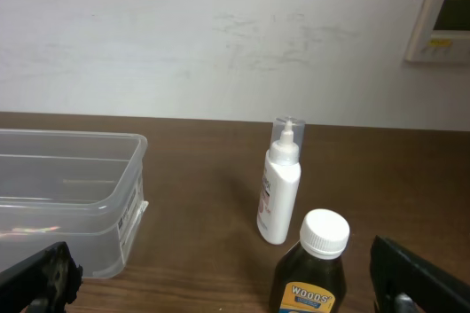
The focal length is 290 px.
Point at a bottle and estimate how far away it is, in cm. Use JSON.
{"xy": [281, 172], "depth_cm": 28.0}
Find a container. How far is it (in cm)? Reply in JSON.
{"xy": [33, 188], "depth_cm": 37.1}
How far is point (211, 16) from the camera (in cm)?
53.0
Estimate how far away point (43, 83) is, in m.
0.609
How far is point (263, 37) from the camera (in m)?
0.543
